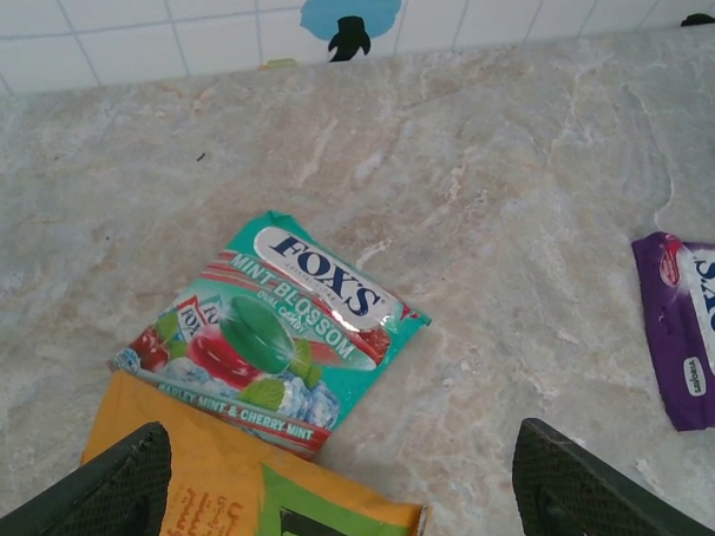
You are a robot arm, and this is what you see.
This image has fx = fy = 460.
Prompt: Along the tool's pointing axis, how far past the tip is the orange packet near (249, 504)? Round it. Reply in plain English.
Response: In the pointing direction, the distance still to close between the jaws and the orange packet near (249, 504) is 6 cm.

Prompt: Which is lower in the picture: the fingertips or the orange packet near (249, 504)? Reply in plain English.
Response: The orange packet near (249, 504) is lower in the picture.

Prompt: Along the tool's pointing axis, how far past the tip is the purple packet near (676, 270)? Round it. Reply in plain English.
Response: In the pointing direction, the distance still to close between the jaws and the purple packet near (676, 270) is 21 cm.

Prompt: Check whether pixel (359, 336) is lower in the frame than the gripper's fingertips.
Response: No.

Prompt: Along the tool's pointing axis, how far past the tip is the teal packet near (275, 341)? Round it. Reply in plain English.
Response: In the pointing direction, the distance still to close between the jaws and the teal packet near (275, 341) is 15 cm.

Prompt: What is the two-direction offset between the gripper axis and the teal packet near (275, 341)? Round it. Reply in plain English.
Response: The sideways and vertical offset from the gripper's axis to the teal packet near (275, 341) is 4 cm left and 8 cm down.

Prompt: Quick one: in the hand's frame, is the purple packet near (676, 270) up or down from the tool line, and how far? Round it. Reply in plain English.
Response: The gripper's vertical error to the purple packet near (676, 270), expressed in its own frame, is 6 cm down.

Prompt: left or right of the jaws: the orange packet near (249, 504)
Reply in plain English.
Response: Relative to my fingers, the orange packet near (249, 504) is on my left.

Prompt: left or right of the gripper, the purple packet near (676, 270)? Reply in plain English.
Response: For alignment with the purple packet near (676, 270), the direction of travel is right.

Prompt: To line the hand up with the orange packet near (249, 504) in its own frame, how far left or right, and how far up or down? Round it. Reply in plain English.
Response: The in-plane displacement from the gripper axis to the orange packet near (249, 504) amounts to 4 cm left and 10 cm down.

